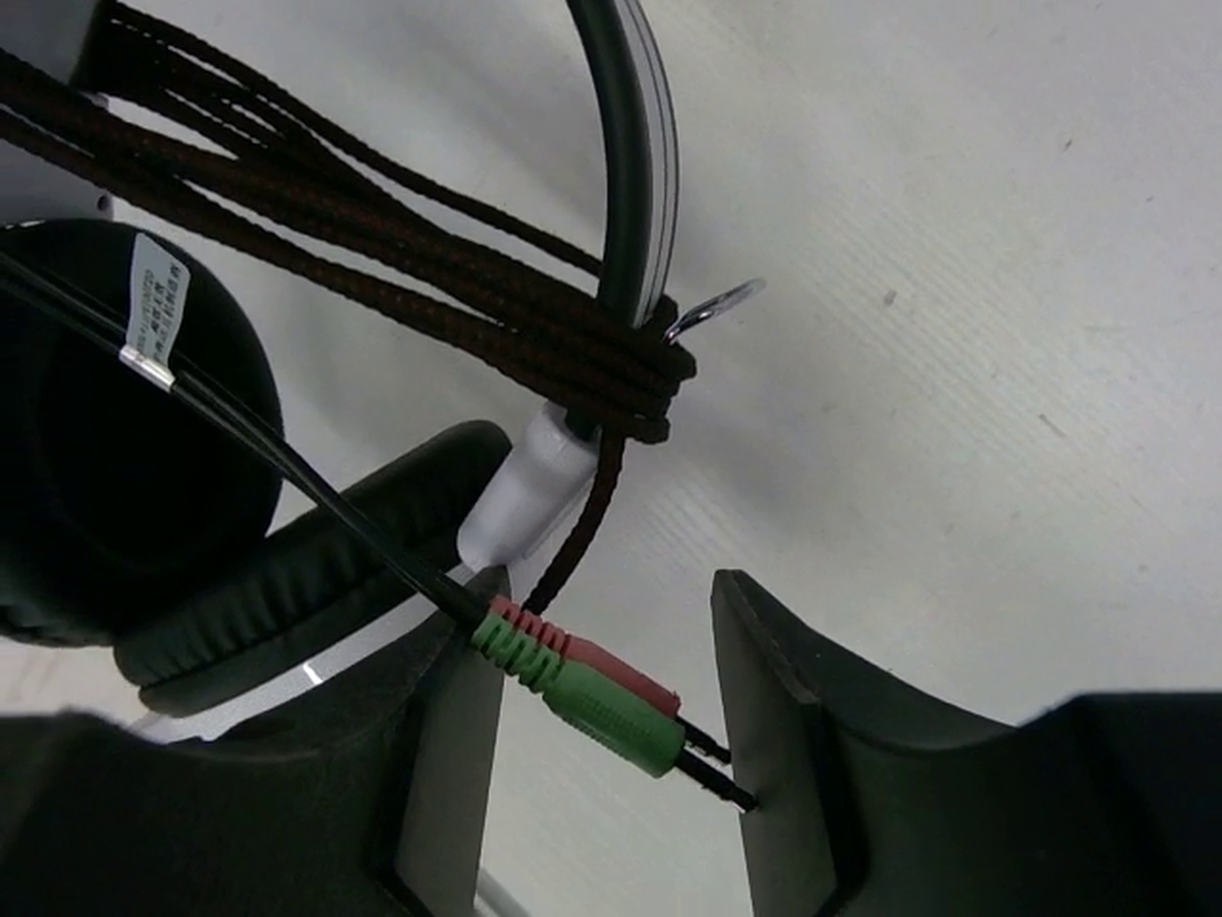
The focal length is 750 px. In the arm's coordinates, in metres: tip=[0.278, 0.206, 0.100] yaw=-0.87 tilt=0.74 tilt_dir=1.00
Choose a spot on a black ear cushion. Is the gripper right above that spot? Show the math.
Black ear cushion: at (312, 583)
Where the gripper would land: (610, 581)
Error right in the picture: about -0.052 m
Error up in the picture: about 0.002 m
Picture right, in the arm's axes = (cos(yaw), sin(yaw)) = (cos(-0.87), sin(-0.87)) = (0.645, -0.764)
Picture up, in the arm's axes = (-sin(yaw), cos(yaw)) = (0.764, 0.645)
Move = error right * picture right + error up * picture up = -0.052 * (0.645, -0.764) + 0.002 * (0.764, 0.645) = (-0.032, 0.041) m
New position = tip + move = (0.278, 0.206) + (-0.032, 0.041) = (0.246, 0.247) m
Length of the move = sqrt((-0.032)^2 + 0.041^2) = 0.052 m
Lined up (within 0.02 m)? 0.052 >= 0.02, so no
